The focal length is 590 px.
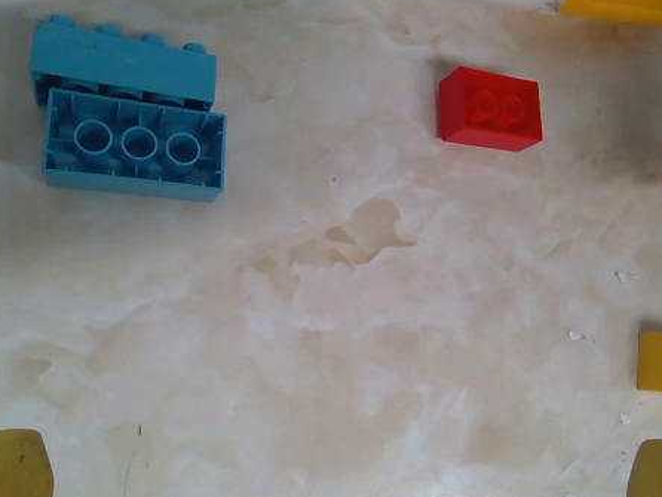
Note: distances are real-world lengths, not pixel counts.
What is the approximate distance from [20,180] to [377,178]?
15.1cm

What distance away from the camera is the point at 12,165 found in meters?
0.220

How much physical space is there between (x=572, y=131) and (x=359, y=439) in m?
0.211

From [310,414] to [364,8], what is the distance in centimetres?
19.7

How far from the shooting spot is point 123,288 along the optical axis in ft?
0.746

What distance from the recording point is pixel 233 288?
0.799ft

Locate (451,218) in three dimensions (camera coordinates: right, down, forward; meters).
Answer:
(0.060, -0.015, 0.291)

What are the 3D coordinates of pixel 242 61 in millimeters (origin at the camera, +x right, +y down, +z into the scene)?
(-40, -84, 262)

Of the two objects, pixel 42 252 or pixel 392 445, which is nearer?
pixel 42 252

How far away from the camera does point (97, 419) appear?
0.708ft

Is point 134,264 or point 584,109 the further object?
point 584,109

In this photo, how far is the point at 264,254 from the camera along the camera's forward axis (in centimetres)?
25.1

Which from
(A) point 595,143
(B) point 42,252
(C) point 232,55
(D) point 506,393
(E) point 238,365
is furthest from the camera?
(A) point 595,143

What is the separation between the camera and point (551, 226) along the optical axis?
1.030 feet

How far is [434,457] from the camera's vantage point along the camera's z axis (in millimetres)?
265

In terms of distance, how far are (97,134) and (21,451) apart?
152 mm

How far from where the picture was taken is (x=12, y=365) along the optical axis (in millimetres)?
209

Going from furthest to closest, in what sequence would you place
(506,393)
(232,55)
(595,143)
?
(595,143)
(506,393)
(232,55)

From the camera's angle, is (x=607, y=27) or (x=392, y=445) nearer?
(x=392, y=445)

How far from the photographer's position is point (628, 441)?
309mm

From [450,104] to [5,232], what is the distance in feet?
0.665

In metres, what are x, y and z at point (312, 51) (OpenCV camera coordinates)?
(-0.009, -0.093, 0.276)

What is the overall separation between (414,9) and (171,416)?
0.230 meters
